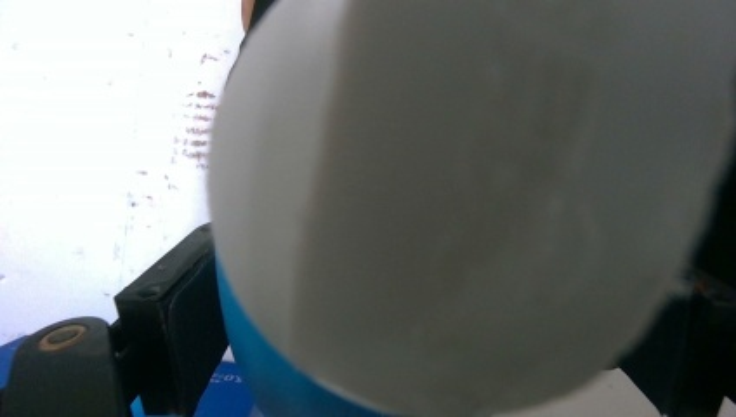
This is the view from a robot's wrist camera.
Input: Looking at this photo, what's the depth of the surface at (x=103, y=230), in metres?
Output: 0.36 m from the camera.
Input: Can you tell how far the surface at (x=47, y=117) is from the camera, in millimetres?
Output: Depth: 350 mm.
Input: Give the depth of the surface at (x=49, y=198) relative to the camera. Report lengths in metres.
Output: The camera is 0.36 m from the surface at (x=49, y=198).
